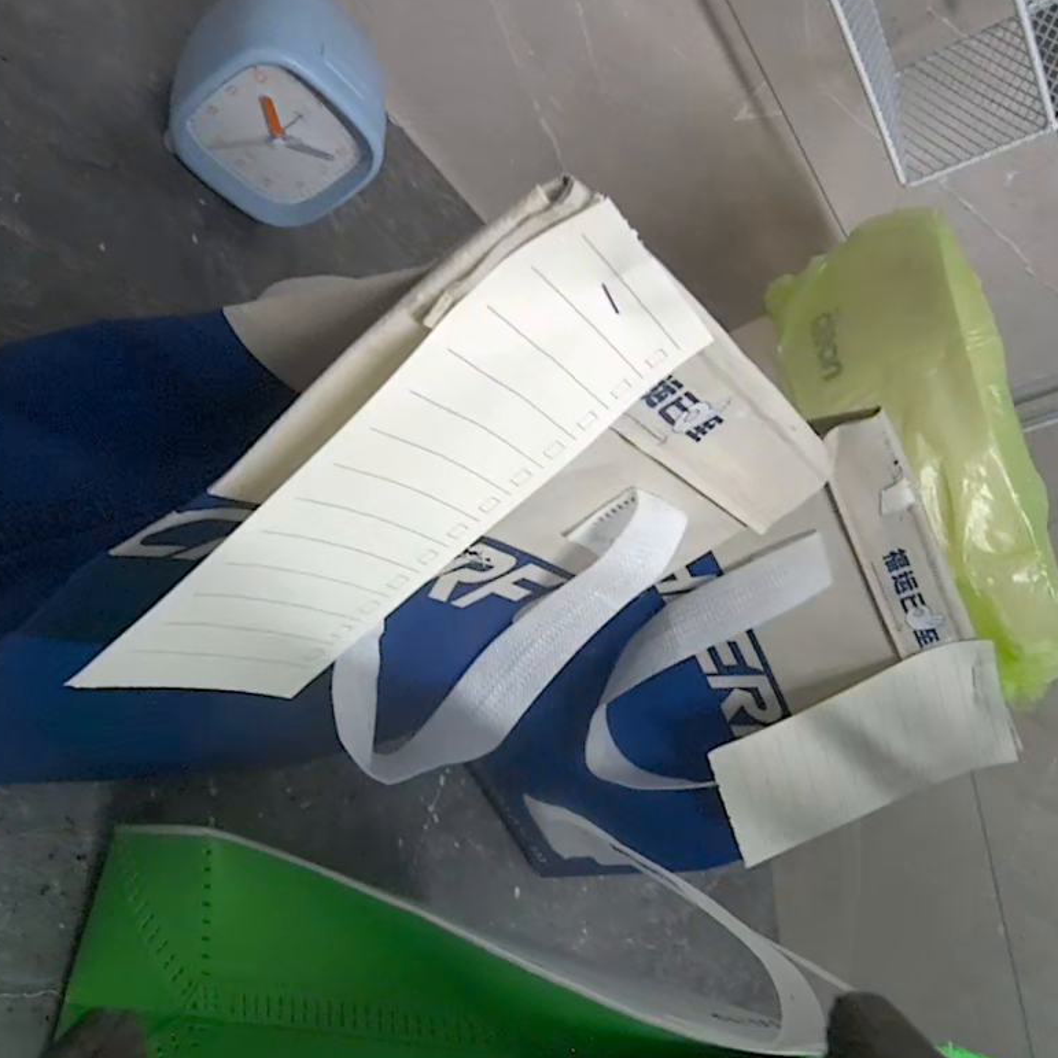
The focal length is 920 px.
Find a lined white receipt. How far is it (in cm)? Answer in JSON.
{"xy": [574, 327], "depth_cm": 18.8}
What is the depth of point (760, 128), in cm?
69.3
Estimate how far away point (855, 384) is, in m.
0.506
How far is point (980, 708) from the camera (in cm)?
43.5
